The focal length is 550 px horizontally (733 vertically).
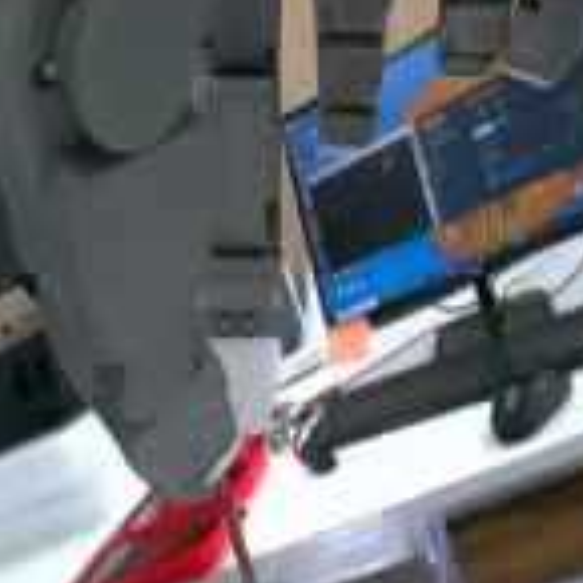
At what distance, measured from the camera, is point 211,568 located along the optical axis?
63.1 centimetres

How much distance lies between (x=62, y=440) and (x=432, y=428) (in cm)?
61.9

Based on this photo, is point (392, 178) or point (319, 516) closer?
point (319, 516)

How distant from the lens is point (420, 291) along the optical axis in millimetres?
940

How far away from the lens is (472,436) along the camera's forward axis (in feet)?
2.058

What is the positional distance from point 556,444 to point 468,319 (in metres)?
0.453

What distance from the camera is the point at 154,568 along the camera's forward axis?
633 millimetres

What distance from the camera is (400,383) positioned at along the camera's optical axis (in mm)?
852

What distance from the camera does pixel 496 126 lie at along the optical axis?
34.55 inches

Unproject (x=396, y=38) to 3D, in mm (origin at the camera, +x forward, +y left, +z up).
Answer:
(2551, -494, 902)

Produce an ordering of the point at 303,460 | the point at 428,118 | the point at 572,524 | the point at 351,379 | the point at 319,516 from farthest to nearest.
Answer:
the point at 572,524, the point at 351,379, the point at 428,118, the point at 303,460, the point at 319,516

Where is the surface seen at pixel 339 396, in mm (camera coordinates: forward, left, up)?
(938, -83, -133)

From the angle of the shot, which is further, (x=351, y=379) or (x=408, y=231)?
(x=351, y=379)

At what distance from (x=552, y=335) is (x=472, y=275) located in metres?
0.188

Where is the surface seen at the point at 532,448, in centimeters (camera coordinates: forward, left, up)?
(54.7, -24.4, -12.0)

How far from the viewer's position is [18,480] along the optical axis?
3.262 ft

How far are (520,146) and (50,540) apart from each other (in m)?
0.951

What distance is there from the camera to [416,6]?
2523 mm

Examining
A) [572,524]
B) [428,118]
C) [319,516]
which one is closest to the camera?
[319,516]

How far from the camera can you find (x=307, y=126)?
101.4cm

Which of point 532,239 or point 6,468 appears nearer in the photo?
point 532,239

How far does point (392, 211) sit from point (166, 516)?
51.7 cm

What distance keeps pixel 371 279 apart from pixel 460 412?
0.309 metres
